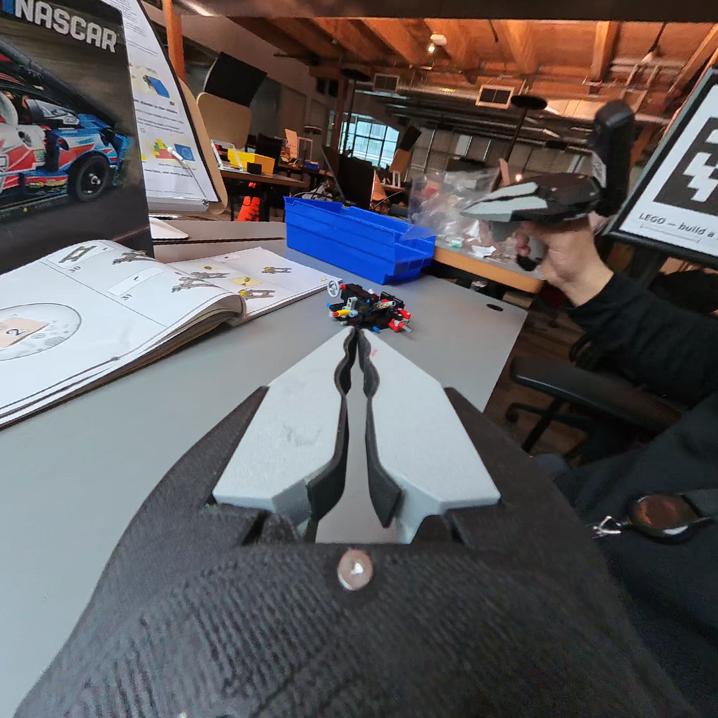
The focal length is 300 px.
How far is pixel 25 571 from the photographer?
13.1 cm

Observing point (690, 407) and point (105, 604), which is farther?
point (690, 407)

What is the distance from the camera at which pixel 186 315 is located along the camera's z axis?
0.936ft

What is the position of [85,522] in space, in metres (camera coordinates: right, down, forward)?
(-0.137, 0.082, 0.151)

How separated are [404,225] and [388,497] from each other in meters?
0.75

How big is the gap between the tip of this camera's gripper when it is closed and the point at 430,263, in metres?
0.63

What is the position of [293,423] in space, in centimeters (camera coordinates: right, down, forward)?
(-1.8, 1.8, 8.2)

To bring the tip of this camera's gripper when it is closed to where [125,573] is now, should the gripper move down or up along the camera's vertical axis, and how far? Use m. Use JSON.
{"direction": "down", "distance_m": 0.052}

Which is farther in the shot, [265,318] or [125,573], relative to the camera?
[265,318]

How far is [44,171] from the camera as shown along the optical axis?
12.31 inches

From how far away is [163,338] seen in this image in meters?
0.27

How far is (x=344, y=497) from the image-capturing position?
0.19m

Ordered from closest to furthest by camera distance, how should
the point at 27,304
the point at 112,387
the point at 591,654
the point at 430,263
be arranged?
the point at 591,654
the point at 112,387
the point at 27,304
the point at 430,263

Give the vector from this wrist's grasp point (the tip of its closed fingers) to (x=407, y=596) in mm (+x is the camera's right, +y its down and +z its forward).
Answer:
(8, 52, -106)

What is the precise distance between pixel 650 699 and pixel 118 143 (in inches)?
20.69

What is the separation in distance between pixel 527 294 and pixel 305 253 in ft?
1.78

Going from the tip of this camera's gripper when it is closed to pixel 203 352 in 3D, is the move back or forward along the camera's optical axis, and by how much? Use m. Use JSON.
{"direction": "forward", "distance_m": 0.139}

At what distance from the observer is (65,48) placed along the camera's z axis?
11.28 inches

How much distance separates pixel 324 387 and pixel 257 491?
0.04 m

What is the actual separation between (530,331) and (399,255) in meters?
2.38

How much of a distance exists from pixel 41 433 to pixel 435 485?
9.63 inches

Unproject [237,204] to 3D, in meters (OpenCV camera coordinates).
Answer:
(-1.238, -1.573, 3.072)

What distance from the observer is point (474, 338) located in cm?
47.2

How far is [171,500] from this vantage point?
0.209ft

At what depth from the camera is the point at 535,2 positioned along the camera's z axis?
2.78m

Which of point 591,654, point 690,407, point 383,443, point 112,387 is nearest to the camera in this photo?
point 591,654

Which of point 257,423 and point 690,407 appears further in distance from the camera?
point 690,407
